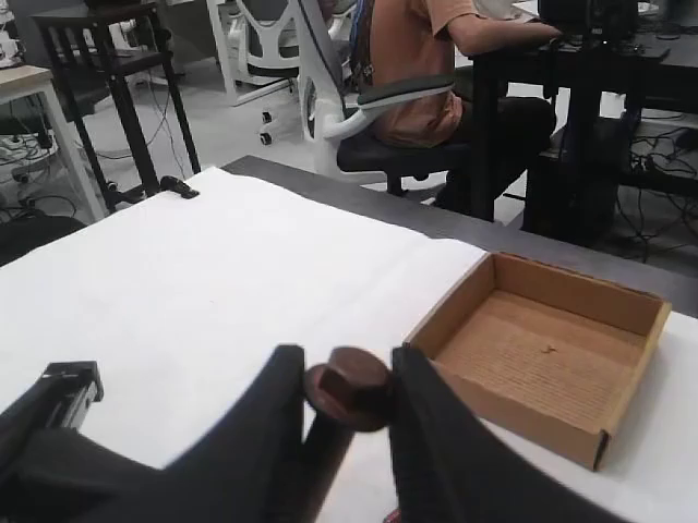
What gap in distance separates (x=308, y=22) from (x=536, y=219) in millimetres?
909

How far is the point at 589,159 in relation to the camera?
160.8cm

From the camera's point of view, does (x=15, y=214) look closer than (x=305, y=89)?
No

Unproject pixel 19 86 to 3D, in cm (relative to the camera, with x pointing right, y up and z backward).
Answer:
(-95.3, 43.5, -154.6)

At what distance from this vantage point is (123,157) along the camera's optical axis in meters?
2.889

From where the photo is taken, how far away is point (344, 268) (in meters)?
0.587

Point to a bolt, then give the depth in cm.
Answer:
(346, 390), 10.8 cm

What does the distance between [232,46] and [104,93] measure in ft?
2.604

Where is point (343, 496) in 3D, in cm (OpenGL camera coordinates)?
(-0.5, -17.2, -35.8)

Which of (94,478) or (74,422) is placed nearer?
(94,478)

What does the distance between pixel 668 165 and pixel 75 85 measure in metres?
2.595

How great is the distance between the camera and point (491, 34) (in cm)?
126.4

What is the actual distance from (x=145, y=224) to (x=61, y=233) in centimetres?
51.6

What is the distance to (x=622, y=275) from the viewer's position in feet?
1.740

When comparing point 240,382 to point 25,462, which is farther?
point 240,382

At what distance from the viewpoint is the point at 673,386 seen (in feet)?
1.335

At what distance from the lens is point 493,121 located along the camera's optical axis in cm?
142.2

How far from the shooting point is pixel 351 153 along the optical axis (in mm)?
1626
